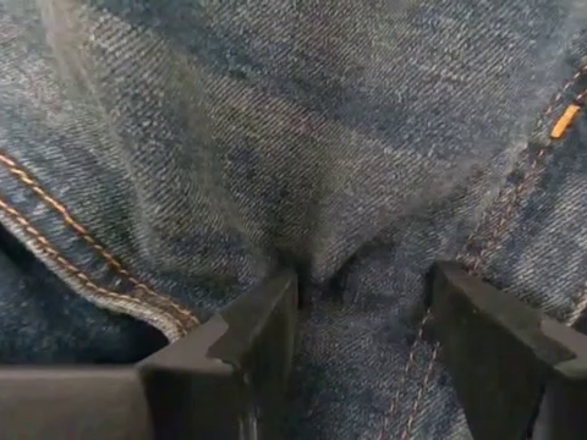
The range from the camera to the spot at pixel [509, 146] is 4 inches.
The photo places the spot at pixel [138, 240] at a depth of 4 inches.
The spot at pixel [256, 396] appears at a camera distance of 3 inches.
The direct distance between the spot at pixel [352, 75] and the spot at pixel [124, 329] works out to 3 inches.
